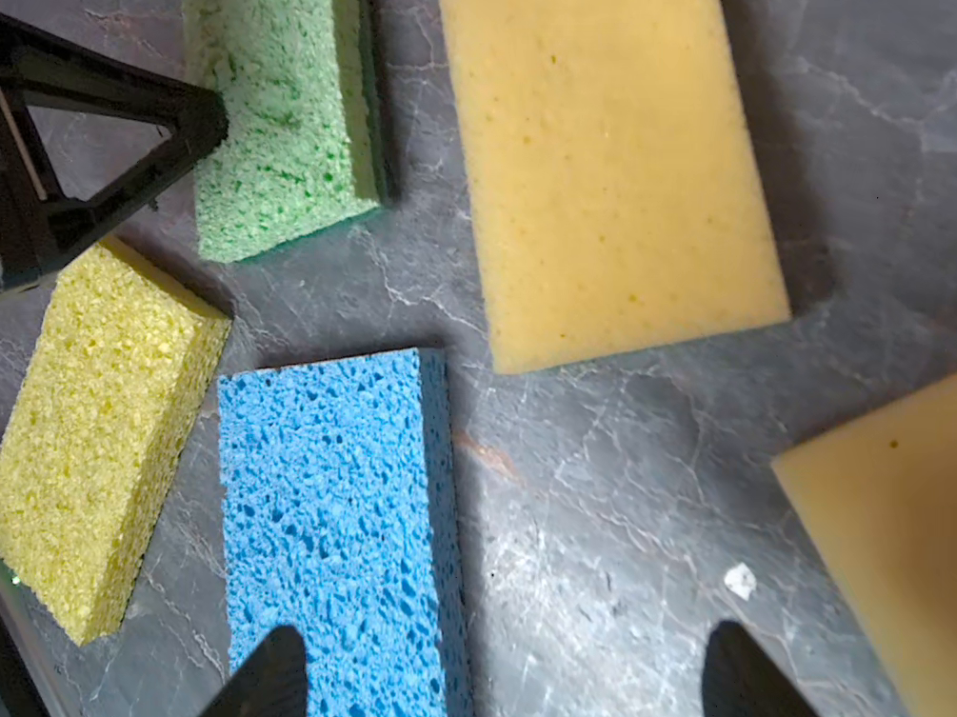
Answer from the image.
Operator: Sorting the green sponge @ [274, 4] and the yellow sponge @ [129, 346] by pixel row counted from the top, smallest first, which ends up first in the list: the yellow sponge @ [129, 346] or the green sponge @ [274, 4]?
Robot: The green sponge.
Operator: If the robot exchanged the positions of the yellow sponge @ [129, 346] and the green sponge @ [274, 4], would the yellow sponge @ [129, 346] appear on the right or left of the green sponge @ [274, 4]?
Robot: Right.
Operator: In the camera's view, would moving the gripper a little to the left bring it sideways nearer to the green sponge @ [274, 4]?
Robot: Yes.
